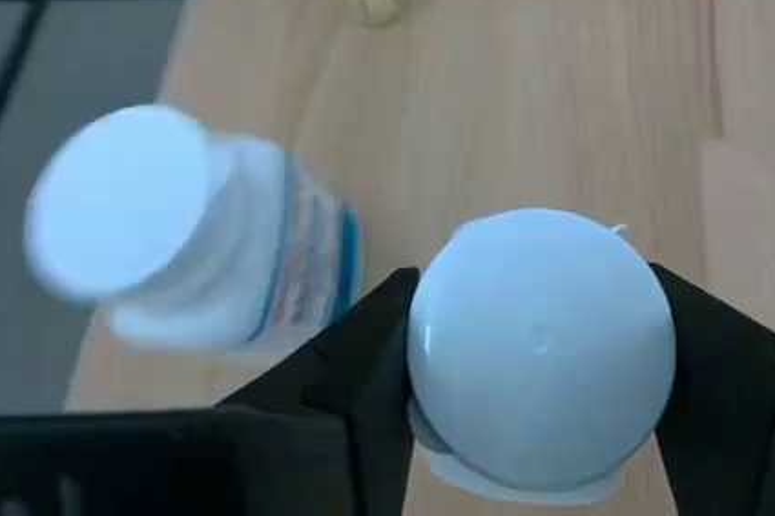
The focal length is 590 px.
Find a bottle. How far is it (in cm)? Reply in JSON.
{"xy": [190, 234], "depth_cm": 10.7}
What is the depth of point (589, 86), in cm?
19.6
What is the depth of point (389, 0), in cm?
21.4
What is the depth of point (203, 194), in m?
0.110
